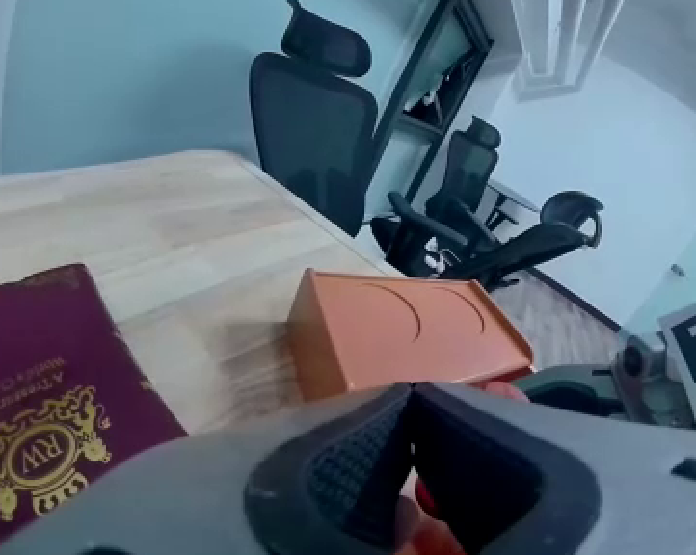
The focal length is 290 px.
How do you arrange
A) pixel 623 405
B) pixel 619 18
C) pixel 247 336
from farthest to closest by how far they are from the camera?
1. pixel 619 18
2. pixel 247 336
3. pixel 623 405

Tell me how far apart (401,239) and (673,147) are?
3158mm

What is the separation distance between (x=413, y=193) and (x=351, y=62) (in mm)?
1716

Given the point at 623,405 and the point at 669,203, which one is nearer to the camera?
the point at 623,405

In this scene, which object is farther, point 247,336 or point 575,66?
point 575,66

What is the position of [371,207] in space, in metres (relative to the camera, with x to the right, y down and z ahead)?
(0.164, -0.522, 2.119)

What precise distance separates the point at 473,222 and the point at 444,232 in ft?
1.890

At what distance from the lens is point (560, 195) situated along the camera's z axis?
2.397 ft

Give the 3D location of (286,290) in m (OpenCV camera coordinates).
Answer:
(-0.076, 0.016, 0.367)

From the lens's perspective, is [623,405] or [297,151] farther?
[297,151]

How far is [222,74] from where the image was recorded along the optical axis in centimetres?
77.0

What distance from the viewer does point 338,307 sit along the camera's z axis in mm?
265

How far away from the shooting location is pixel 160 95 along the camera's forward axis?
68.8 cm

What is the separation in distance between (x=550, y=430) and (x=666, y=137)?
3636 mm

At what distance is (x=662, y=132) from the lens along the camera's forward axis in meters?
1.600

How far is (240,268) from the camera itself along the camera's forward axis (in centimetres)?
36.5

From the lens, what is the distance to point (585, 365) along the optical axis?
0.524ft

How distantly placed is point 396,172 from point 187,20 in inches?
67.36

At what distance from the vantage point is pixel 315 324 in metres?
0.250

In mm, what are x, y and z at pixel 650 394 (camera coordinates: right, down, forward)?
(153, 69, 99)

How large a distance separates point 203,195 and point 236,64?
0.628 metres

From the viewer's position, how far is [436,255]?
137.0 centimetres

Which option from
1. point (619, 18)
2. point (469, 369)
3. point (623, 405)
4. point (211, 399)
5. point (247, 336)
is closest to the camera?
point (623, 405)
